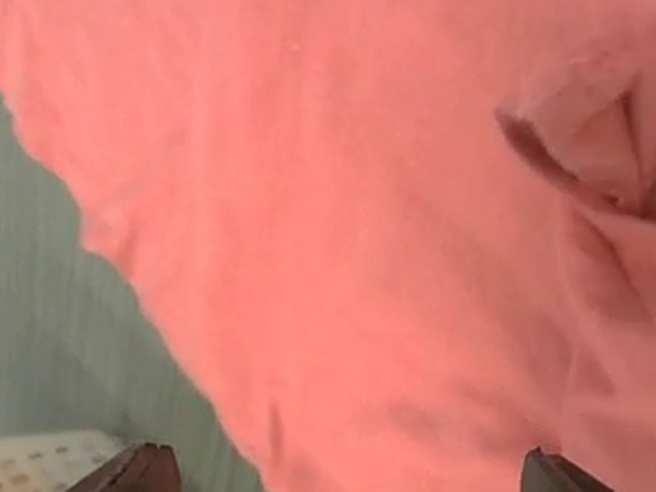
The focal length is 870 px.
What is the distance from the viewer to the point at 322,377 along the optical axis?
0.314 m

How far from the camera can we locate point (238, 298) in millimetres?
337

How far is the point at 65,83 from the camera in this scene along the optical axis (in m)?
0.397

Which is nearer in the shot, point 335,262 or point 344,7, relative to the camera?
point 344,7

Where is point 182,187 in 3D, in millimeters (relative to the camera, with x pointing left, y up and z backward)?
(56, 22, -348)

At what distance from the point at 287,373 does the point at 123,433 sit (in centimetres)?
15.8

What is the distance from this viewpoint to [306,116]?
0.958 ft

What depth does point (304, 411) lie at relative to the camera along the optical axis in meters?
0.325

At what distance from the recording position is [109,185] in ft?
1.271

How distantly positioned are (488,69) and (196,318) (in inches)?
6.64

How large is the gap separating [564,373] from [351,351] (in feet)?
0.276

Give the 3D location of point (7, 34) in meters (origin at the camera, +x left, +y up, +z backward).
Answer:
(0.146, 0.095, -0.419)

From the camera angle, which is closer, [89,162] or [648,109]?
[648,109]

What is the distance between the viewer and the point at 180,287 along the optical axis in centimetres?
35.9

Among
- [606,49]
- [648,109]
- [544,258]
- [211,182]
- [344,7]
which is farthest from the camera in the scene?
[211,182]

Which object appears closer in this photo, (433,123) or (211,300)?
(433,123)

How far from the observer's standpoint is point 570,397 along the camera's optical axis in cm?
22.8

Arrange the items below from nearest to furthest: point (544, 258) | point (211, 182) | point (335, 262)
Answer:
point (544, 258) → point (335, 262) → point (211, 182)

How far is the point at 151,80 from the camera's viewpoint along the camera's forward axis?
13.77 inches

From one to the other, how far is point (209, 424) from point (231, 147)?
133 millimetres

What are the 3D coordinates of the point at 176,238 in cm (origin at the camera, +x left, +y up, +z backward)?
(6.1, 0.2, -35.6)

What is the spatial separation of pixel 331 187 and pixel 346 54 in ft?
0.140

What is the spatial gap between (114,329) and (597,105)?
300 mm
